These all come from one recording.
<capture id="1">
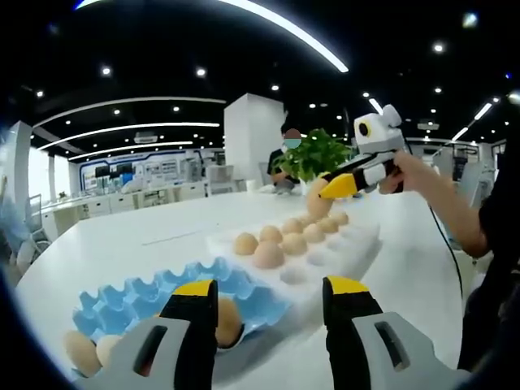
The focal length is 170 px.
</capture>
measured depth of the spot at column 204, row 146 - 214 inches
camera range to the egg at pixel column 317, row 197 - 9 inches
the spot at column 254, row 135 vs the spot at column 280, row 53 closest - the spot at column 280, row 53
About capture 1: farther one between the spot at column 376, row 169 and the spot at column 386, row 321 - the spot at column 376, row 169
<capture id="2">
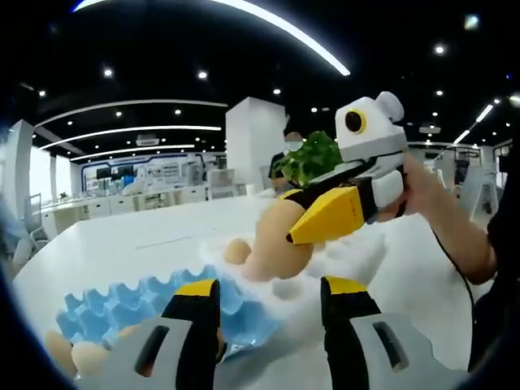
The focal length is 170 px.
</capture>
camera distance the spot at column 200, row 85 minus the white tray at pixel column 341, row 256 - 102 inches
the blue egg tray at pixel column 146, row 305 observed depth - 5 inches
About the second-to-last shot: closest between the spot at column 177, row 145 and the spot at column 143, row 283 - the spot at column 143, row 283
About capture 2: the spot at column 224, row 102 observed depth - 145 inches
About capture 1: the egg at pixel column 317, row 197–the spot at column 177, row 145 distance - 240 inches
